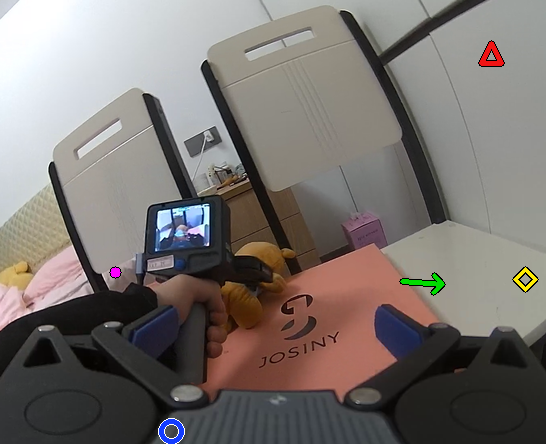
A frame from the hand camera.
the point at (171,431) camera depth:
4.2 cm
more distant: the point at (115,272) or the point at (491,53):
The point at (115,272)
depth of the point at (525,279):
26.5 cm
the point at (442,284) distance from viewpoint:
35.7 cm
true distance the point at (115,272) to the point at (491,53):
92.5 cm
